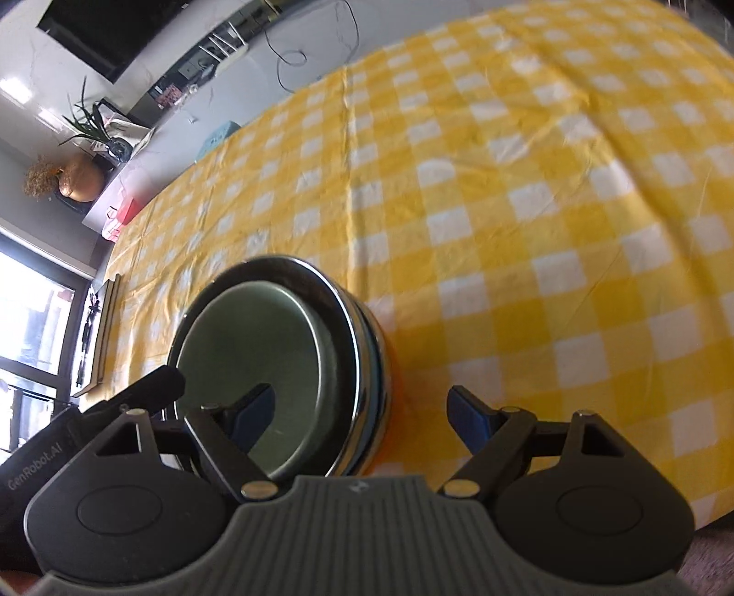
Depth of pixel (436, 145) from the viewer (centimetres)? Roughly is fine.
about 27 cm
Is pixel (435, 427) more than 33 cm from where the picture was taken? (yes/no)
no
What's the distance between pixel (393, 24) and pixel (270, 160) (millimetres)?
about 1199 mm
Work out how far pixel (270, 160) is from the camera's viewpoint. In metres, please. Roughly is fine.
about 0.39 m
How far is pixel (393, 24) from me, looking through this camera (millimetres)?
about 1045 mm
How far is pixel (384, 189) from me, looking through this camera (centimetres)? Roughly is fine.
about 28 cm
